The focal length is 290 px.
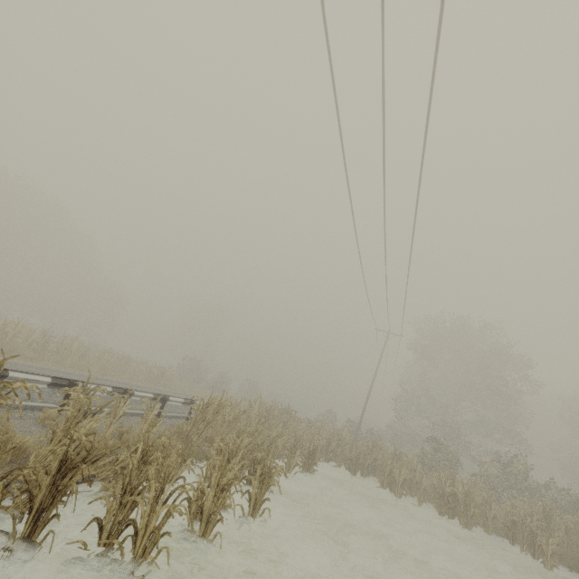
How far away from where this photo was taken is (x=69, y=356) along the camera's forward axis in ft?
60.2

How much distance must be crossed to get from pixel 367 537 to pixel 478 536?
644cm

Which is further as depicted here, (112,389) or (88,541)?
(112,389)

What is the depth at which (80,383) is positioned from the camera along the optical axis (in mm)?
6230

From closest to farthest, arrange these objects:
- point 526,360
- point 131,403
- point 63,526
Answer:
point 63,526
point 131,403
point 526,360

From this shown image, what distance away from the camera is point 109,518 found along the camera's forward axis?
3965 mm

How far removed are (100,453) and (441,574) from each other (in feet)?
32.0

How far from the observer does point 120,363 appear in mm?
24312

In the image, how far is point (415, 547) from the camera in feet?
31.0

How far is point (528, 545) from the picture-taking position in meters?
10.7

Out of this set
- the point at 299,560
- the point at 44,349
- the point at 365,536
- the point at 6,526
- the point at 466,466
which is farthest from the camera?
the point at 466,466

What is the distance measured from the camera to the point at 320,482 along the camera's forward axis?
13.5m

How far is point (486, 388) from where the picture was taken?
26.9 meters

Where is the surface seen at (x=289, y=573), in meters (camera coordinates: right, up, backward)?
(-0.01, -5.68, -5.79)

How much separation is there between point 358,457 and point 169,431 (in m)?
10.7

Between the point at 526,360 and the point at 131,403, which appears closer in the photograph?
the point at 131,403

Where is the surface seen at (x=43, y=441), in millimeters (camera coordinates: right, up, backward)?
(-5144, -3173, -6062)

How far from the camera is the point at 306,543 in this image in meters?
7.29

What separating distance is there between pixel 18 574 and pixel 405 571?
8.43 metres
